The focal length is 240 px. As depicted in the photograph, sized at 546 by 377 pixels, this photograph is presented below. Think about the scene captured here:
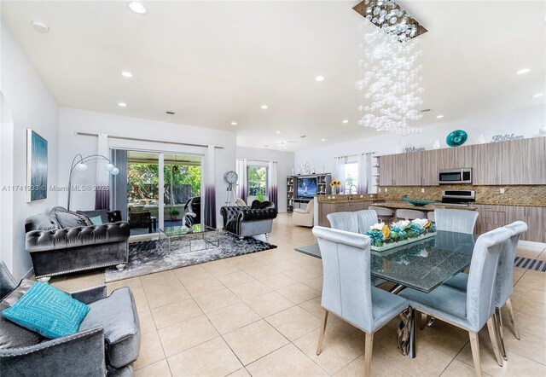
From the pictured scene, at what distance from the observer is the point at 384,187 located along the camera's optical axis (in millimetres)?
7219

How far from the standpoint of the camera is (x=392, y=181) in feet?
22.4

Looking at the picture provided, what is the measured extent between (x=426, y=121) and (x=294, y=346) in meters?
6.21

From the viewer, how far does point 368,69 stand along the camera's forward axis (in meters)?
3.32

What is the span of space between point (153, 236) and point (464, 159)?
752 cm

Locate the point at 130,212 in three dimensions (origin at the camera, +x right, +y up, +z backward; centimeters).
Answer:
(-347, -59, -577)

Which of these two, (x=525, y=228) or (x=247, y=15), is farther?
(x=247, y=15)

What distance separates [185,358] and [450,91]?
17.2 ft

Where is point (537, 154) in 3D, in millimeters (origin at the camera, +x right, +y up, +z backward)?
(4988, 635, -4477)

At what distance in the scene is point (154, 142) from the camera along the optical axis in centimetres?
591

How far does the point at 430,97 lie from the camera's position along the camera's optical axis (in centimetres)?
434

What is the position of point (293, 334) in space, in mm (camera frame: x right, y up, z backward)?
(179, -1256, -2041)

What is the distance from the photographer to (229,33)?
2533 mm

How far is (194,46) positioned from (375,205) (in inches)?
199

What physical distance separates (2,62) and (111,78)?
133 centimetres

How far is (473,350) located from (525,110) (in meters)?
5.91

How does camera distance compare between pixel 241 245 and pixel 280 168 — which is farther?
pixel 280 168

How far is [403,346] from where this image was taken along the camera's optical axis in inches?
71.3

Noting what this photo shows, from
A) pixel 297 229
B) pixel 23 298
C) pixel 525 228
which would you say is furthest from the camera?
pixel 297 229

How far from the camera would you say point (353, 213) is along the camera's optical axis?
2998mm

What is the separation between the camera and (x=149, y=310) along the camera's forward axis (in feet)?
8.04

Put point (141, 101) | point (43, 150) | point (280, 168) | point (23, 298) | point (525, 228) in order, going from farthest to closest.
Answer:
point (280, 168) → point (141, 101) → point (43, 150) → point (525, 228) → point (23, 298)

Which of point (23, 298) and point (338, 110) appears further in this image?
point (338, 110)
